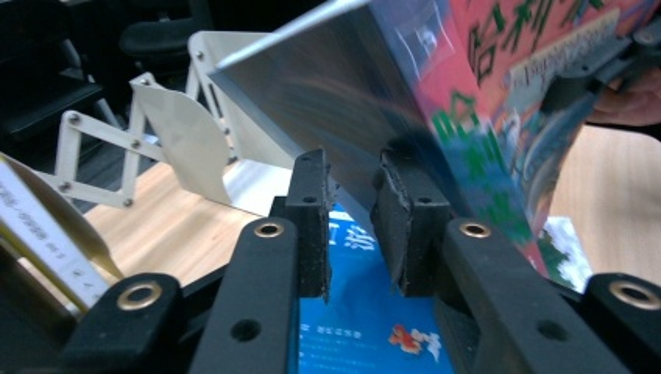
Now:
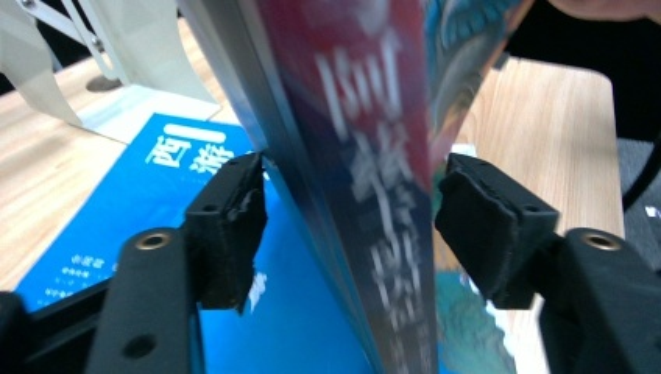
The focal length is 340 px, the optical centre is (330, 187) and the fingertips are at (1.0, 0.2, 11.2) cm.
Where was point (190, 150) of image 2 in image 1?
[340, 229]
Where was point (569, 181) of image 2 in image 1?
[646, 244]
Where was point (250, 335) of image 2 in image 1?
out of view
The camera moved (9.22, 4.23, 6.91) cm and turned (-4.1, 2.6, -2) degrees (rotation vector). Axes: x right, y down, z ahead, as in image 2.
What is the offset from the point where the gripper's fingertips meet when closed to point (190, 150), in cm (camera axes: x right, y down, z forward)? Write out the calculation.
Match in image 1: (340, 229)
Lens distortion: small
Corrected for the turn = (340, 229) rotated by (4.1, -2.6, 2) degrees = (324, 205)
Parallax in x = 324 - 190 = 134 px
Pixels from centre = 324 - 330 = -6 px
Depth = (focal length * move right - pixels from centre * move ahead) / parallax = (340 * 9.22 - (-6) * 6.91) / 134 = (3134.8 - (-41.46)) / 134 = 3176.26 / 134 = 23.7 cm
Right of the camera = (x - centre x) * depth / focal length = (190 - 330) * 23.7 / 340 = -9.8 cm
Down from the camera = (y - centre y) * depth / focal length = (150 - 187) * 23.7 / 340 = -2.6 cm
Offset = (right, down, depth) - fingertips = (-9.8, -2.6, 23.7) - (1.0, 0.2, 11.2) = (-10.8, -2.8, 12.5) cm
Between the fingers? no
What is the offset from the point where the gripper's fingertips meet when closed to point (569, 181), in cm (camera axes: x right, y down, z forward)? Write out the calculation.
Match in image 1: (646, 244)
Lens distortion: small
Corrected for the turn = (646, 244) rotated by (4.1, -2.6, 2) degrees = (614, 228)
Parallax in y = 228 - 181 = 47 px
Pixels from centre = 228 - 187 = 41 px
Depth = (focal length * move down - pixels from centre * move ahead) / parallax = (340 * 4.23 - 41 * 6.91) / 47 = (1438.2 - 283.31) / 47 = 1154.89 / 47 = 24.6 cm
Right of the camera: about 17.5 cm
Down from the camera: about -0.4 cm
Offset = (right, down, depth) - fingertips = (17.5, -0.4, 24.6) - (1.0, 0.2, 11.2) = (16.5, -0.6, 13.4) cm
Between the fingers? no
